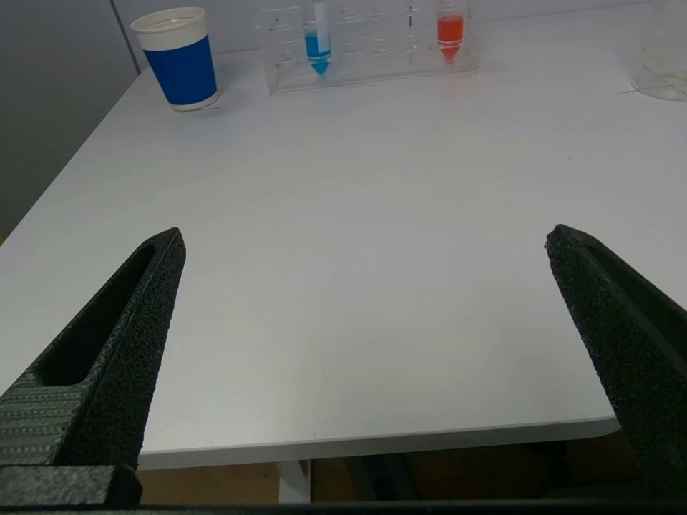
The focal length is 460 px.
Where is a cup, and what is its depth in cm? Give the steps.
Location: (172, 34)
Endpoints: (150, 64), (211, 55)
Size in pixels = √((211 − 150)² + (64 − 55)²) = 62 px
Actual size ≈ 6.5 cm
Distance from the camera = focal length × actual size / size in pixels = 460 × 6.5 / 62 = 48.2 cm
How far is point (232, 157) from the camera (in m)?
0.435
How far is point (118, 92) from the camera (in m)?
0.754
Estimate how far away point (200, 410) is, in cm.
24.2
